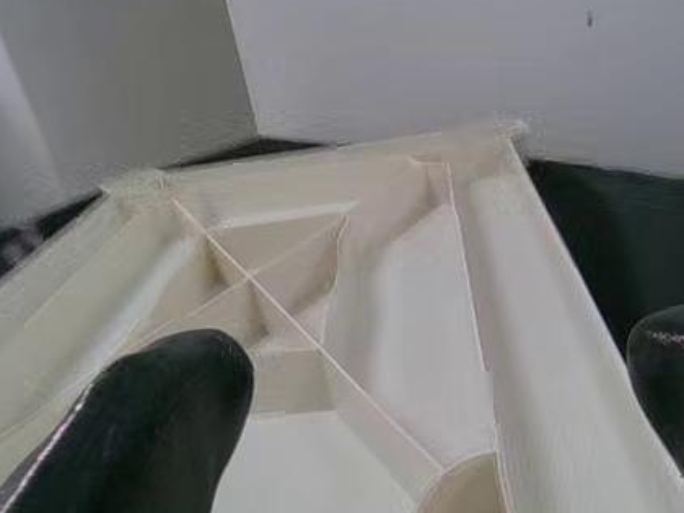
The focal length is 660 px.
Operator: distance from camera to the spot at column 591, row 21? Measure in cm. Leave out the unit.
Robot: 50.9
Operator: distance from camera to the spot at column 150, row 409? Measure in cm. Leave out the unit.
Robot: 7.1
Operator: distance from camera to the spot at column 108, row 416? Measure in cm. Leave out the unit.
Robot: 6.9
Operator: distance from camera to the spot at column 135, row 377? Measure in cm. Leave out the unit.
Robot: 7.7
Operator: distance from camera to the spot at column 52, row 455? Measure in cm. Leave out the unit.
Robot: 6.5
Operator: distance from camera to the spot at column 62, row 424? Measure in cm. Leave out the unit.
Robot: 7.2
